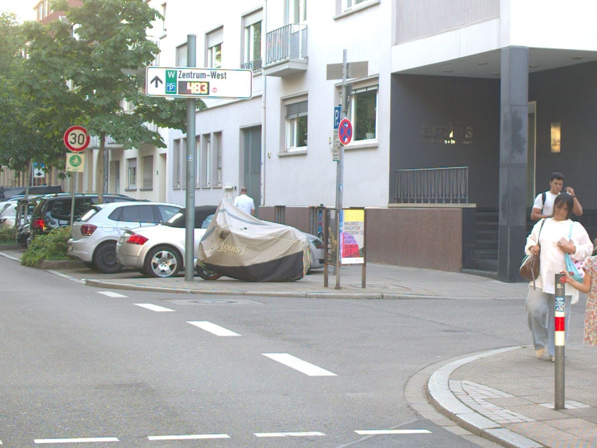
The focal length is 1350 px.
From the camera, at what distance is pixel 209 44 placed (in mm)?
44371

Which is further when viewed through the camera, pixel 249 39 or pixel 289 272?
pixel 249 39

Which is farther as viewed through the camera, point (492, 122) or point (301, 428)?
point (492, 122)

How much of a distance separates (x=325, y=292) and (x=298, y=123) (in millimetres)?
15271

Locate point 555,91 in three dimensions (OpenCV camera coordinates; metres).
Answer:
(5.16, -2.64, 27.06)

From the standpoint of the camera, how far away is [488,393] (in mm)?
10269

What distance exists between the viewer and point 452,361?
40.4ft

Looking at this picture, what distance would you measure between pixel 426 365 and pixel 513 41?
12.4 metres

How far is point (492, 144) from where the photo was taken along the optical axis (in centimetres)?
2879

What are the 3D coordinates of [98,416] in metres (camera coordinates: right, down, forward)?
(-1.35, 1.30, 9.15)

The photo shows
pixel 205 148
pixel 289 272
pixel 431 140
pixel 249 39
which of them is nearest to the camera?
pixel 289 272

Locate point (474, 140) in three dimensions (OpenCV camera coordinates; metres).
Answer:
(3.75, -1.76, 28.66)

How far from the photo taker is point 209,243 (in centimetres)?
2485

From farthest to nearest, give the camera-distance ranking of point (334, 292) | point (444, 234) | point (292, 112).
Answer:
point (292, 112) > point (444, 234) > point (334, 292)

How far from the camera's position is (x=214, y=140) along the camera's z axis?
1720 inches

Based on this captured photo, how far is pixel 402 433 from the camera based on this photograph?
8.86 m

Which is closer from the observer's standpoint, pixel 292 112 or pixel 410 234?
pixel 410 234

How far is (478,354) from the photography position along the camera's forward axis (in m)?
13.0

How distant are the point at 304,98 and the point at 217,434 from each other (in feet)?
86.8

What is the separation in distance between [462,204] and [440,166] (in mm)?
3138

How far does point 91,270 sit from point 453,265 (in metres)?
7.40

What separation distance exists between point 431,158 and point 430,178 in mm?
1345

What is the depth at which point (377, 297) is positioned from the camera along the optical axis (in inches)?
801
